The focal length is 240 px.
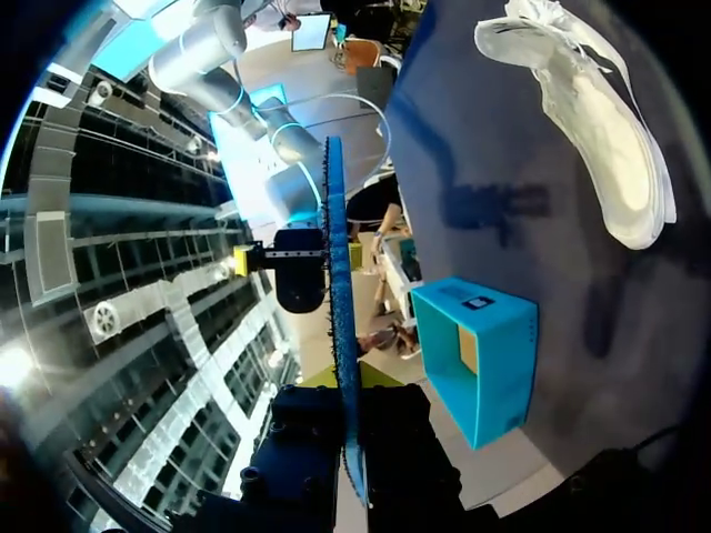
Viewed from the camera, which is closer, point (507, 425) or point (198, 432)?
point (507, 425)

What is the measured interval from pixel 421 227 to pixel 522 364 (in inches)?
23.56

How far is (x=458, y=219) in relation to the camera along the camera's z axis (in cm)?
53.8

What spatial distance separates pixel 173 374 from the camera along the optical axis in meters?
3.32

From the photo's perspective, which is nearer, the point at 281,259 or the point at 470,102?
the point at 281,259

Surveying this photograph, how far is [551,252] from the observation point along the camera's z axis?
25.8 centimetres

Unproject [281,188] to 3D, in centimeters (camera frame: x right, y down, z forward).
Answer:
(-13.0, -15.2, 39.4)

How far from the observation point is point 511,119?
0.24m

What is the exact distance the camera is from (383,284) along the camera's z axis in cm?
220.1

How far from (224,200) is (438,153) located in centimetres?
716.4

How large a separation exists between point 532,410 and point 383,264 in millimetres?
1795

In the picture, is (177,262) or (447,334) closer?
(447,334)

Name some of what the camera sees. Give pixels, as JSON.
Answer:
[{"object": "shoe", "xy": [589, 111]}, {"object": "insole", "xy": [339, 334]}]

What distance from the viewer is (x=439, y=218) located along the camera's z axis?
64.8cm

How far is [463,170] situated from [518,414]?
0.54 meters

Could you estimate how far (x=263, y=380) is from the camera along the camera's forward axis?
5842 mm

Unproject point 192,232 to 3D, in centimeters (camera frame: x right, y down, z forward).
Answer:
(-403.6, -98.9, 485.8)

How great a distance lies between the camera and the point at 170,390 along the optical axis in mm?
3047
